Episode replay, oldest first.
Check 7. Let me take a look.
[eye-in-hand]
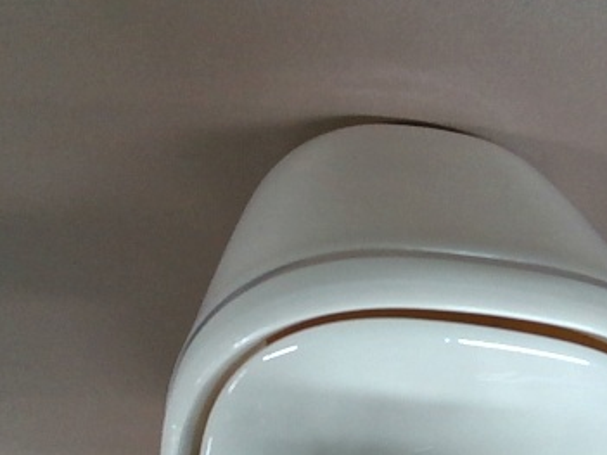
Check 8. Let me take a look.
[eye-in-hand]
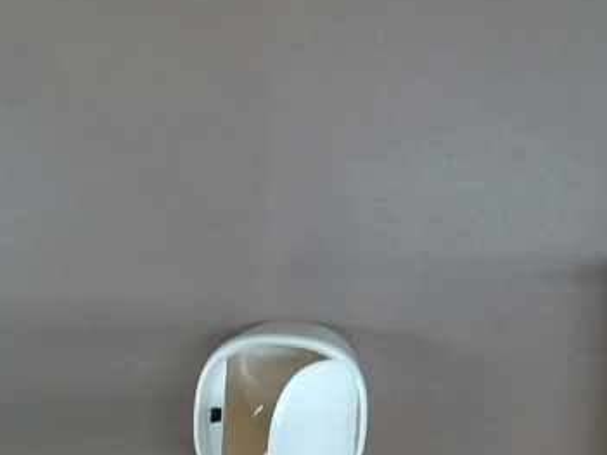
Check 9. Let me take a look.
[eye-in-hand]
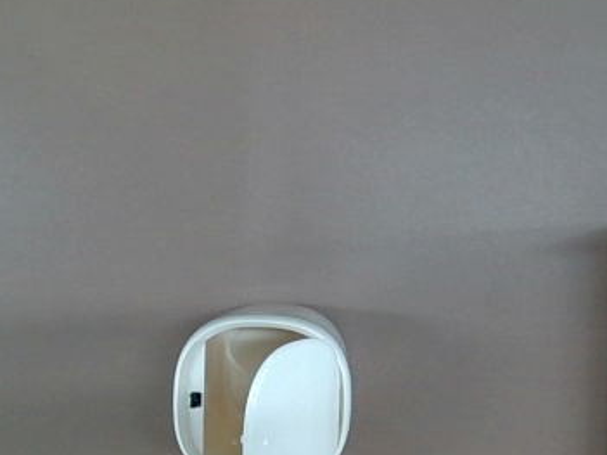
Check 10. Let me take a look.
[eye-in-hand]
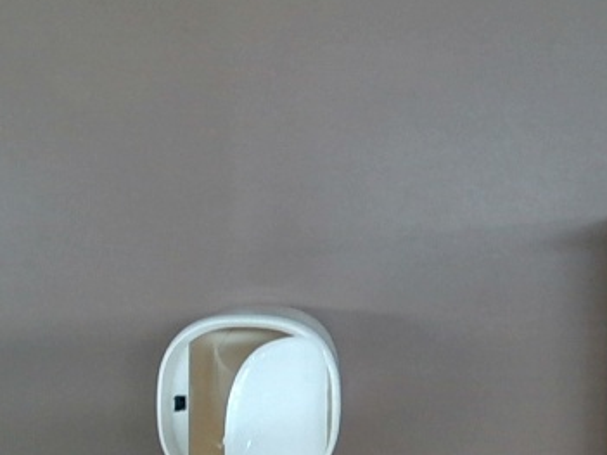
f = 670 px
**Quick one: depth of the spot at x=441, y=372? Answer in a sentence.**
The spot at x=441, y=372 sits 23.5 inches from the camera.

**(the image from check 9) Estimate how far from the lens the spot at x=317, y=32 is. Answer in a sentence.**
From where the picture was taken, the spot at x=317, y=32 is about 24.6 inches away.

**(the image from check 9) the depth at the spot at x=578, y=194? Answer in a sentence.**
Seen from the camera, the spot at x=578, y=194 lies at a depth of 23.7 inches.

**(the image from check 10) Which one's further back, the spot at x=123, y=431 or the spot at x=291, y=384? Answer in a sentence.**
Ranking the spot at x=123, y=431 and the spot at x=291, y=384 by depth, the farther comes out as the spot at x=123, y=431.

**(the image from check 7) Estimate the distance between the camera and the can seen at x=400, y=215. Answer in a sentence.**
By my estimate, the can seen at x=400, y=215 is 6.2 inches from the camera.

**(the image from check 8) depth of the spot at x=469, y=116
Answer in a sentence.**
The spot at x=469, y=116 appears at a camera distance of 24.8 inches.

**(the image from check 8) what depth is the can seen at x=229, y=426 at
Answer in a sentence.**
The depth at the can seen at x=229, y=426 is 19.9 inches.

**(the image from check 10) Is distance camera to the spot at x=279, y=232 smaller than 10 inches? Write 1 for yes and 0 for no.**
0

